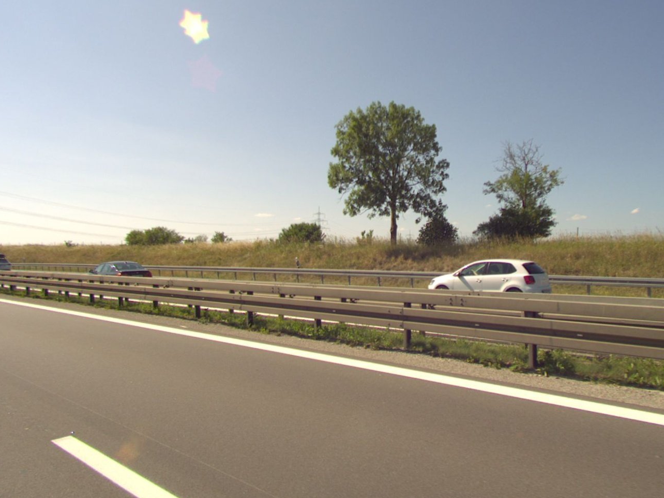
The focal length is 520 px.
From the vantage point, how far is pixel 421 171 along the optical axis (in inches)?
1314

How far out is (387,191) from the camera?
102ft

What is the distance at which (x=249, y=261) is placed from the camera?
39.9 metres

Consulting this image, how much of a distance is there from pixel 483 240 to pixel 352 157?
30.5ft

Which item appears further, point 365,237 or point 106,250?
point 106,250

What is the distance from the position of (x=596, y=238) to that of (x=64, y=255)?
6584 centimetres

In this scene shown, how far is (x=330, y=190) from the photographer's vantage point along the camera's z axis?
32.0 metres

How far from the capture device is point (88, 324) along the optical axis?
11995mm

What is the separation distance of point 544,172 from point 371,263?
1156 centimetres

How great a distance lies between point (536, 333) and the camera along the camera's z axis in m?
6.14

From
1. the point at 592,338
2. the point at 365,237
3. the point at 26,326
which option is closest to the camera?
the point at 592,338

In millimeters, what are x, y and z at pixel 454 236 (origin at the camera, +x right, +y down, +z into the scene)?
(8056, -806, 33542)

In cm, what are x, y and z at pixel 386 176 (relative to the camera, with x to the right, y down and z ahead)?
(330, -428, 3094)

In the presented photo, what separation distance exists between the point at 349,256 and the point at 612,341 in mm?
27029

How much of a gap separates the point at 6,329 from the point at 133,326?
2.66 metres

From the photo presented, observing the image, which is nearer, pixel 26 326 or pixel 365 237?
pixel 26 326

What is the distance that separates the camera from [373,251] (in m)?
34.5

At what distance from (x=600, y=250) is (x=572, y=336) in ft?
63.2

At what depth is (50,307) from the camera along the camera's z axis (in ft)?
54.9

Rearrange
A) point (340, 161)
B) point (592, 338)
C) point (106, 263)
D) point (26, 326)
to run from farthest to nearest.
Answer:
point (106, 263)
point (340, 161)
point (26, 326)
point (592, 338)

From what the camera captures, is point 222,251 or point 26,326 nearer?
point 26,326

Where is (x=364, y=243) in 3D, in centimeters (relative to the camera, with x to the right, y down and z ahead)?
(239, -38, 3723)

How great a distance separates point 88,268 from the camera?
57.8 metres
